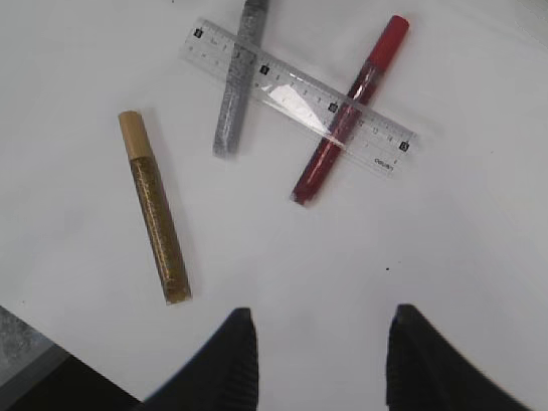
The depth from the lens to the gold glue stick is 32.1 centimeters.
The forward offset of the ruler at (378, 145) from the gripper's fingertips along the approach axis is 18.9 centimeters.
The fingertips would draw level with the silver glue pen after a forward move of 24.0 centimeters.
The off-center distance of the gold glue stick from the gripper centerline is 10.3 centimeters to the left.
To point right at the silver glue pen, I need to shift 3.7 centimeters to the left and 5.9 centimeters up.
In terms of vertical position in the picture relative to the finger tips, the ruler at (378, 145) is further up.
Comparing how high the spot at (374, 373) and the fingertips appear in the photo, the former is lower.
